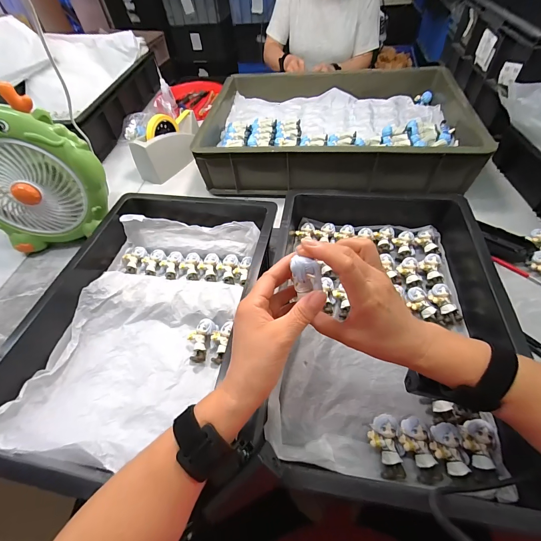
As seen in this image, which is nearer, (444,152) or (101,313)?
(101,313)

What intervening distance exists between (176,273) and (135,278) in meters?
0.066

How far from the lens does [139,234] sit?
21.18 inches

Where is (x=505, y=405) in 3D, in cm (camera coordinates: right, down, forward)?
(21.0, 12.1, 25.4)

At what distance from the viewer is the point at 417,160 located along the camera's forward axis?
548 millimetres

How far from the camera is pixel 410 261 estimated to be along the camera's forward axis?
18.89 inches

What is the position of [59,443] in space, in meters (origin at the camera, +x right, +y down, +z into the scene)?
(-0.252, 0.207, 0.342)

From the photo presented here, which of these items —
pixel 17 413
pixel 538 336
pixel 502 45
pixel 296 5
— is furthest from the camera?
pixel 296 5

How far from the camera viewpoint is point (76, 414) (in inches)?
14.82

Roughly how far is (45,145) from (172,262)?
0.849ft

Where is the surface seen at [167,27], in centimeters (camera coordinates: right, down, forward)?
(-64.1, -151.4, 177.4)

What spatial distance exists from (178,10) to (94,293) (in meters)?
2.004

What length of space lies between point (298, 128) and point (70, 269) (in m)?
0.547

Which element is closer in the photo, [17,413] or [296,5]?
[17,413]

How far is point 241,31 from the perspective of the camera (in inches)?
68.71

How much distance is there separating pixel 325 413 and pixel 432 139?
0.574 meters

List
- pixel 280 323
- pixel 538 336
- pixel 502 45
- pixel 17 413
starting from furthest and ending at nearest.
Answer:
pixel 502 45
pixel 538 336
pixel 17 413
pixel 280 323

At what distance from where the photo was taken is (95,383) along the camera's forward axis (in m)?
0.402

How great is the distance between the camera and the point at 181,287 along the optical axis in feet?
1.526

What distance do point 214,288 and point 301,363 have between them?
182 millimetres

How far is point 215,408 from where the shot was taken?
0.229m

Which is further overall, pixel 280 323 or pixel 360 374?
pixel 360 374

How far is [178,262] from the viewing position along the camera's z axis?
0.510 meters
